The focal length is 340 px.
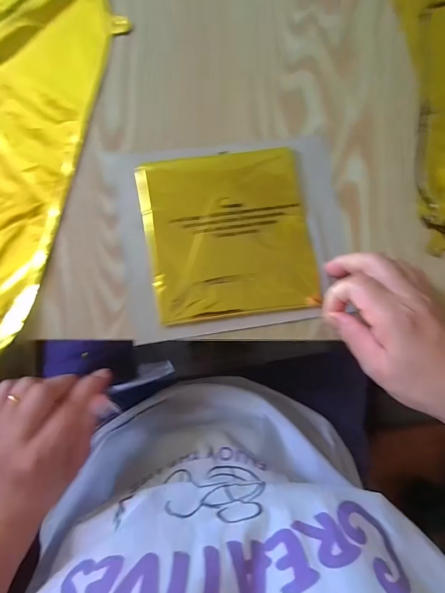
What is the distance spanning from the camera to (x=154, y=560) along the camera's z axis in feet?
0.610

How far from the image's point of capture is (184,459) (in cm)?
31.3

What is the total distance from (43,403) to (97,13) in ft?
1.125

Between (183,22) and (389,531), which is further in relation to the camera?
(183,22)

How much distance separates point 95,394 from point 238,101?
28.6 centimetres

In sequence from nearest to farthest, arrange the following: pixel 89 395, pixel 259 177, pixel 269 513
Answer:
1. pixel 269 513
2. pixel 89 395
3. pixel 259 177

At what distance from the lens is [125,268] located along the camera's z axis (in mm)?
287

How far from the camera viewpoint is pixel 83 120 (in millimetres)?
302

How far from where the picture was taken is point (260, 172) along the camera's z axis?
301 millimetres

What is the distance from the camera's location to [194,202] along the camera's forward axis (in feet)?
0.954

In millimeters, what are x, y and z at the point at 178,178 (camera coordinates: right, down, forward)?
(-37, -101, 292)

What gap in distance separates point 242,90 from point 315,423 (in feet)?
1.219

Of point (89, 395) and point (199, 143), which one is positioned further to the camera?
point (199, 143)

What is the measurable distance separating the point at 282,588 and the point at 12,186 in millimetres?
344

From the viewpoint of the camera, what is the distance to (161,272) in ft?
0.935

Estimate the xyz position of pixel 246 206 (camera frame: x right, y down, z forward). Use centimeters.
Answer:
(2.1, -7.8, 29.5)

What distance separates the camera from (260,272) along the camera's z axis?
292mm

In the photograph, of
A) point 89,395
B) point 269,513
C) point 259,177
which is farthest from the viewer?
point 259,177

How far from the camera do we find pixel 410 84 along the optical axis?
0.324 metres

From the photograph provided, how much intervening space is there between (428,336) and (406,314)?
1.8cm

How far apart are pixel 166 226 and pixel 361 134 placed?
201 mm

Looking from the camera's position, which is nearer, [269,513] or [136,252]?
[269,513]

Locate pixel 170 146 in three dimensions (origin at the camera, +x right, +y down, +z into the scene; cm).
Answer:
(-4.7, -13.5, 30.6)
